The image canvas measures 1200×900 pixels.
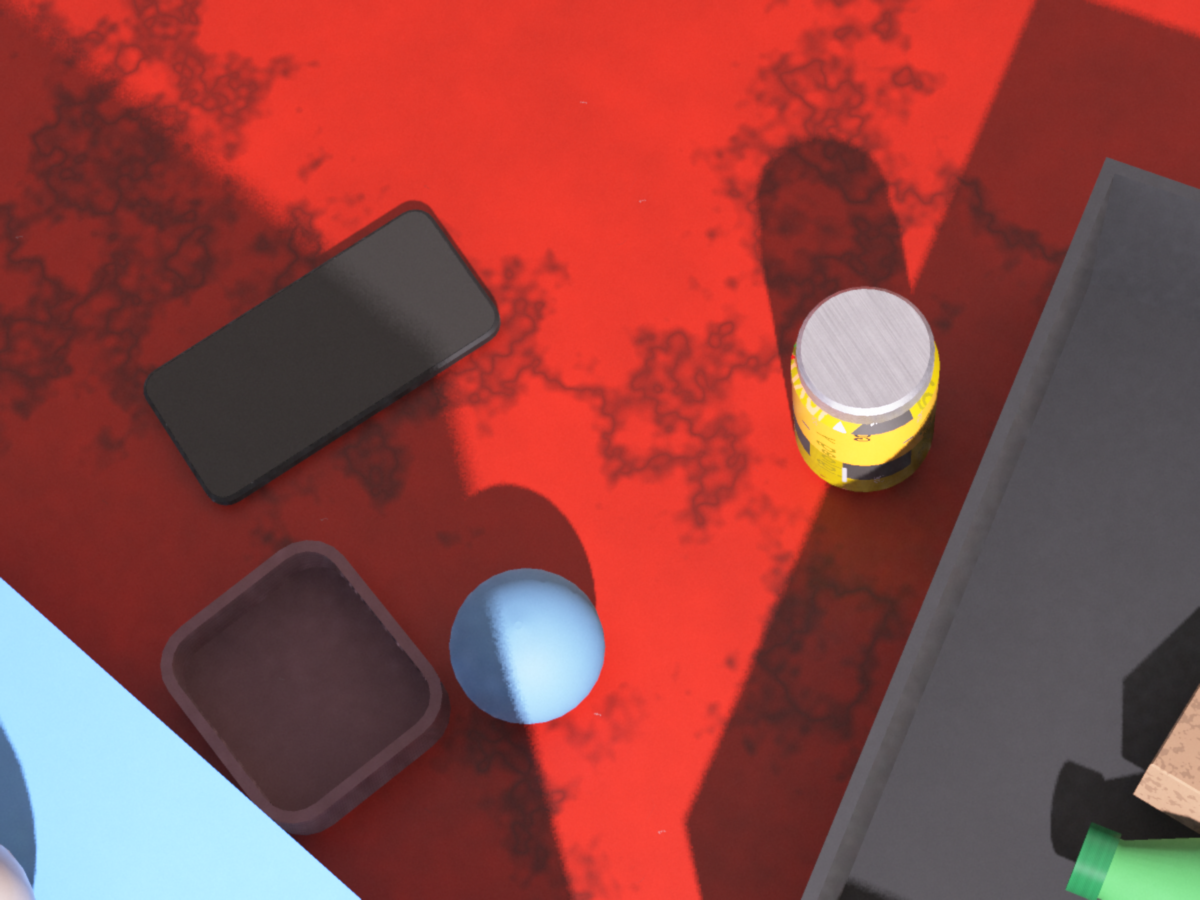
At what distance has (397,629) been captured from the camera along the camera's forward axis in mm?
1147

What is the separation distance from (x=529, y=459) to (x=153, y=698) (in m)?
0.199

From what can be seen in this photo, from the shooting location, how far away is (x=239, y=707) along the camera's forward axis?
1.166 meters

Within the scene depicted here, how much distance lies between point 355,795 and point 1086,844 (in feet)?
1.017

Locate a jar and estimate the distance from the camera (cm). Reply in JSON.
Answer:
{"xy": [864, 389], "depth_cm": 108.5}

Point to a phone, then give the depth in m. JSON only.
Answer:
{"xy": [321, 356], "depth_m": 1.212}

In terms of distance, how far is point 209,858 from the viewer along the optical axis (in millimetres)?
815

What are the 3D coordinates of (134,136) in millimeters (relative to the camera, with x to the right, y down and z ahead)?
(-224, -151, 1267)

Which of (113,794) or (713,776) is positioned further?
(713,776)

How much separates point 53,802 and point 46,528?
0.395 meters

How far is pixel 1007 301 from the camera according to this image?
3.937 feet

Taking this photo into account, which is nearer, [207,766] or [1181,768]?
[207,766]

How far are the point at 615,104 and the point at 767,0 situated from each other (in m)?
0.090

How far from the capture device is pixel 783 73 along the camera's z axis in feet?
4.094

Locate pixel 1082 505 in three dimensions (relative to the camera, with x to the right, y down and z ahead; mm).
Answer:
(213, 24, 1162)

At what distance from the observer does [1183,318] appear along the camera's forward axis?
46.72 inches

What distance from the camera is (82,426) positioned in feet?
4.003

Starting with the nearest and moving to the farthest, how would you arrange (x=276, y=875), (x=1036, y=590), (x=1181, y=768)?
(x=276, y=875), (x=1181, y=768), (x=1036, y=590)

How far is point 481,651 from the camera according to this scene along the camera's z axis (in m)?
1.104
